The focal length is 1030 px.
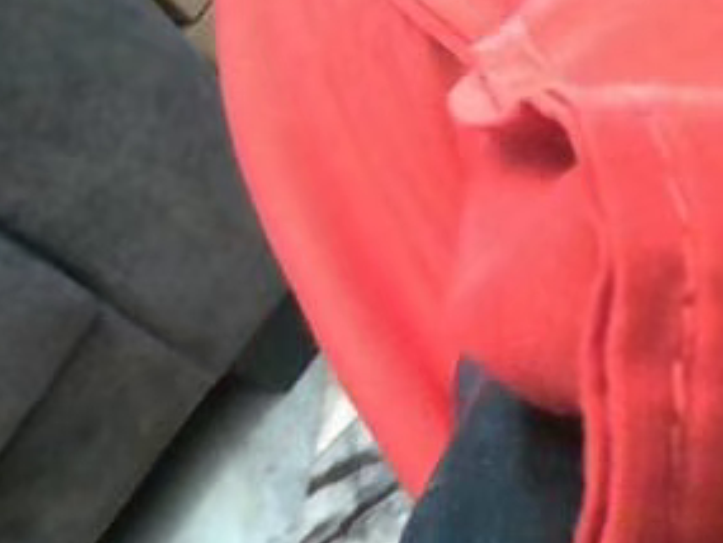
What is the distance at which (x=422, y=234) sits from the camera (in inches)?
4.84

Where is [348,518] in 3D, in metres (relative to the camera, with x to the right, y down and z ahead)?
(-0.011, 0.217, 0.899)

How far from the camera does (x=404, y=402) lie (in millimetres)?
121

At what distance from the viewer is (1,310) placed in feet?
2.87

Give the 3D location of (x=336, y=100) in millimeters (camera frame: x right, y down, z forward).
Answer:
(-3, -23, 142)

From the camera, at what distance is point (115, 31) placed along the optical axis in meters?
0.88

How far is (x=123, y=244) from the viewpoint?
91.9 cm

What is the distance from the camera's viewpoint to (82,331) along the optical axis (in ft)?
3.02

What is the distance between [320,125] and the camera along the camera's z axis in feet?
0.47

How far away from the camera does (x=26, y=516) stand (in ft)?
3.11

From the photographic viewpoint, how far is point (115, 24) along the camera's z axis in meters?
0.88

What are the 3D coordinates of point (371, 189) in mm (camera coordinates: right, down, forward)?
(2, -10, 133)
